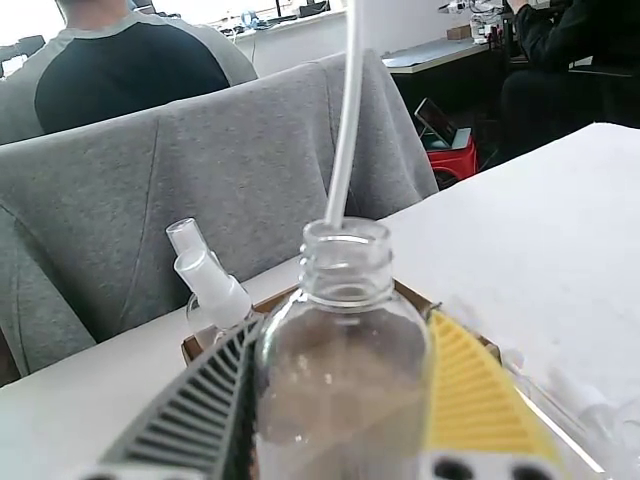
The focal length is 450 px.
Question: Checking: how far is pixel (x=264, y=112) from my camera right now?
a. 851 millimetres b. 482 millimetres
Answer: b

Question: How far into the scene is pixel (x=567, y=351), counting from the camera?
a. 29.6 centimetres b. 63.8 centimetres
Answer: a

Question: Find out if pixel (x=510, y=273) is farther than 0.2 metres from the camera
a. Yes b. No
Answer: a

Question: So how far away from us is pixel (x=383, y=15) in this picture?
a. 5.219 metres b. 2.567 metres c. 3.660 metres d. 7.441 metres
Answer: b

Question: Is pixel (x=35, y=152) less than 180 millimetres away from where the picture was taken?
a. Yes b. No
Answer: b

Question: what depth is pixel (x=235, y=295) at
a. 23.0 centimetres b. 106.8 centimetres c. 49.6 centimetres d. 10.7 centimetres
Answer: a

